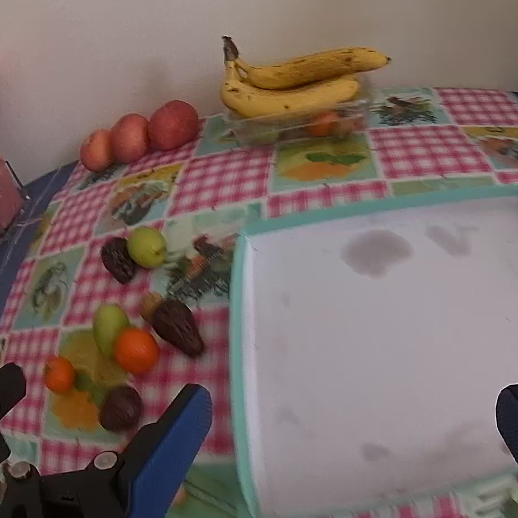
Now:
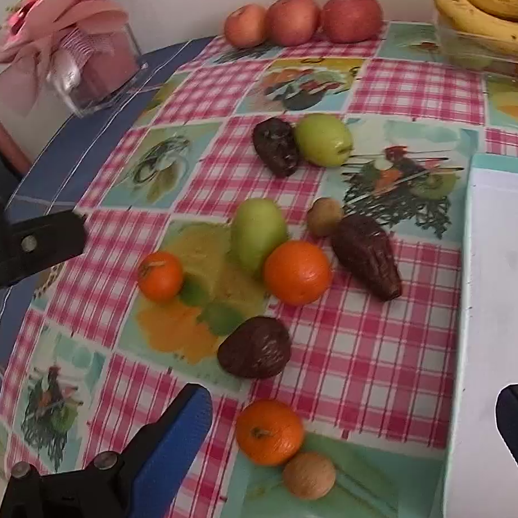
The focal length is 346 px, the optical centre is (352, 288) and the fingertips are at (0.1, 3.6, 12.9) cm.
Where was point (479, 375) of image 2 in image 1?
[270, 394]
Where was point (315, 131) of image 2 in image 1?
[137, 243]
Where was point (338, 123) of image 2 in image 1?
[154, 232]
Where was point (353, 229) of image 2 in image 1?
[161, 311]
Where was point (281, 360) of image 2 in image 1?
[134, 414]
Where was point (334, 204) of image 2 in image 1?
[154, 296]
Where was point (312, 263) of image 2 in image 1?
[141, 343]
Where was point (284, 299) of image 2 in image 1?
[133, 372]
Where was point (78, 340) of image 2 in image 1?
[17, 436]
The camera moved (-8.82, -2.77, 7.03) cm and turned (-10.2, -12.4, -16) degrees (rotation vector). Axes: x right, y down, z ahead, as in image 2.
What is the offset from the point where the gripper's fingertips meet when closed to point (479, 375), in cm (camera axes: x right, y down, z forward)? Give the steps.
Match in image 1: (270, 394)
Lens distortion: too large to triangulate
Estimated depth ~ 17.5 cm
Right of the camera ~ 6.9 cm
Down from the camera ~ 4.7 cm
Offset = (right, down, depth) - fingertips = (6.9, 4.7, 17.5) - (0.1, 3.6, 12.9) = (6.8, 1.1, 4.6) cm
Between the fingers? no
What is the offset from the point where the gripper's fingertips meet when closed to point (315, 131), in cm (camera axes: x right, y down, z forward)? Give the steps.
Match in image 1: (137, 243)
Lens distortion: too large to triangulate
Estimated depth ~ 22.9 cm
Right of the camera ~ -2.6 cm
Down from the camera ~ -11.3 cm
Offset = (right, down, depth) - fingertips = (-2.6, -11.3, 22.9) - (0.1, 3.6, 12.9) = (-2.7, -14.9, 10.0) cm
Between the fingers? no
